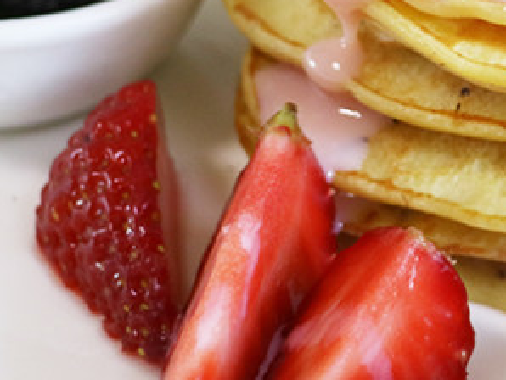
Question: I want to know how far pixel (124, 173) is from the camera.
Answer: 9.7 inches.

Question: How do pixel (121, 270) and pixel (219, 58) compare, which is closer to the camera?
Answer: Pixel (121, 270).

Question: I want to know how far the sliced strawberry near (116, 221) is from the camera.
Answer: 9.6 inches.

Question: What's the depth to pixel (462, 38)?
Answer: 9.3 inches.

